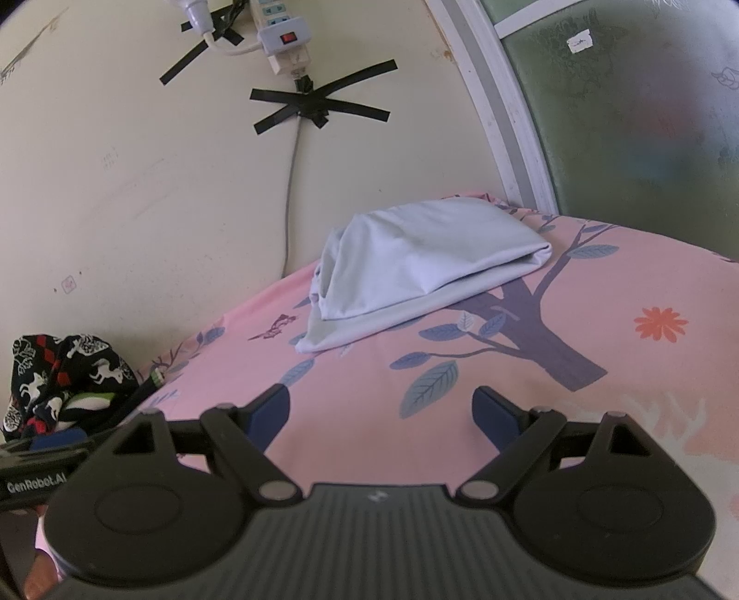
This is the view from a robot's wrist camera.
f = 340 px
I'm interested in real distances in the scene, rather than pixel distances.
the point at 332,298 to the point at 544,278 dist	0.194 m.
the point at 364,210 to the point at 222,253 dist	0.228 m.
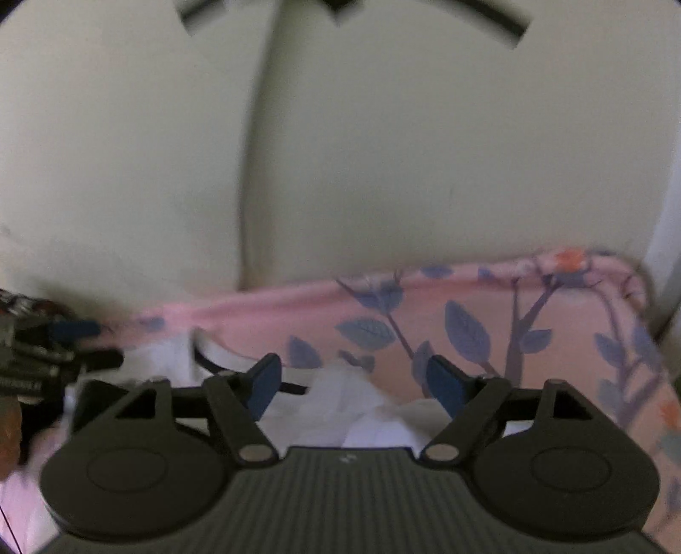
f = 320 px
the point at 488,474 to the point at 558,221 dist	0.205 m.
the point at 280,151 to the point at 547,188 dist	0.173 m.
